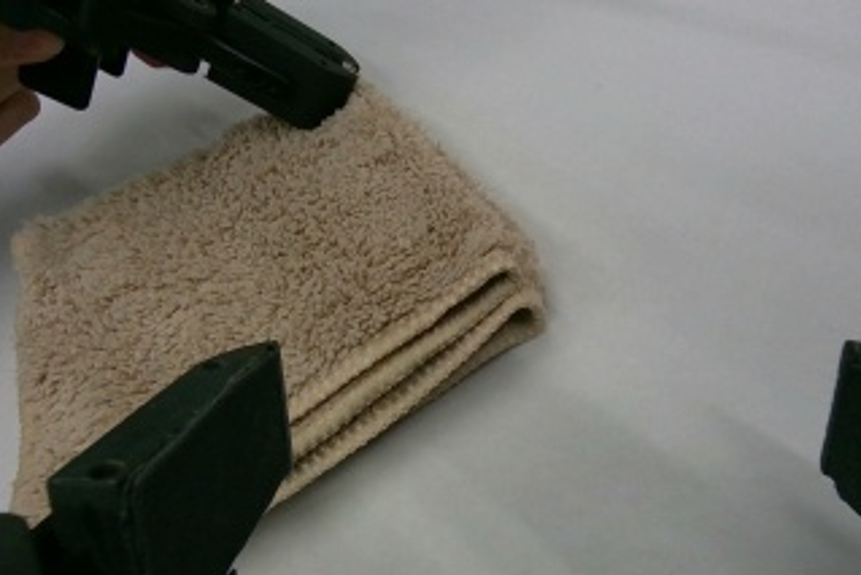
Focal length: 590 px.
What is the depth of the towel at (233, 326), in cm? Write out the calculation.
Actual span ≈ 12.9 cm
Endpoints: (23, 424), (495, 204)
Span in the image = √((495 − 23)² + (424 − 204)²) = 521 px
Distance = focal length × actual span ÷ span in the image = 590 × 12.9 ÷ 521 = 14.6 cm
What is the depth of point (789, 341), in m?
0.129
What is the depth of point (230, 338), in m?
0.141
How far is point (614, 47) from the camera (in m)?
0.197
